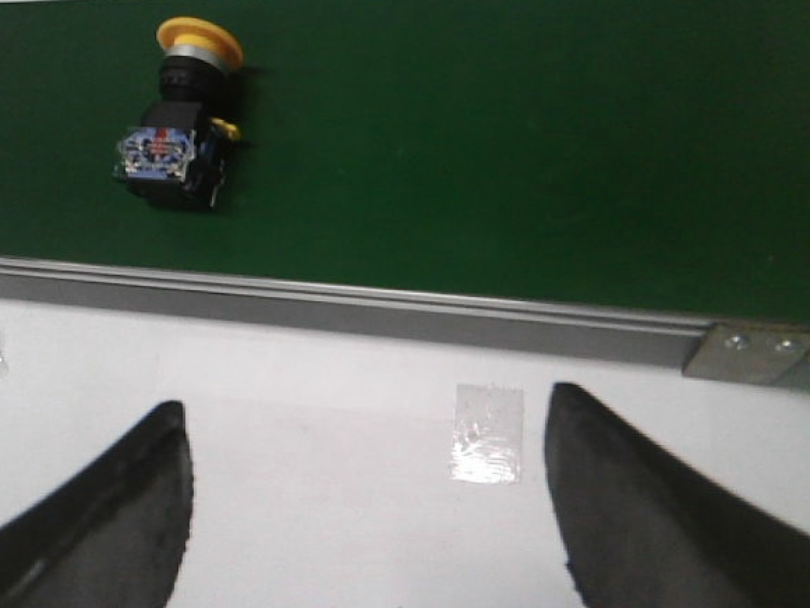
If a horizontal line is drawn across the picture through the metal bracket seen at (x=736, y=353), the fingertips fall below it.
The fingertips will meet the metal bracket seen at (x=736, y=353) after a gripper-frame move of 14 cm right, 5 cm down and 13 cm forward.
